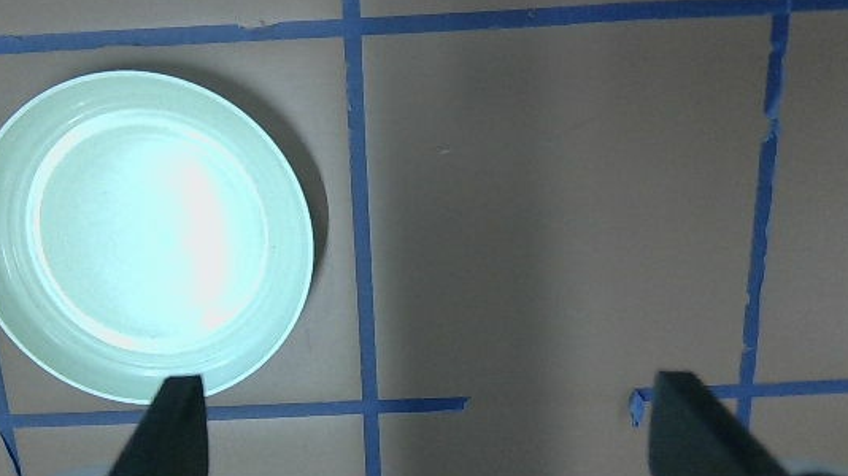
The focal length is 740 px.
What distance lies between the mint-green plate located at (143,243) and the tips of the gripper? A rough figure will do.
Distance is 0.32 m.
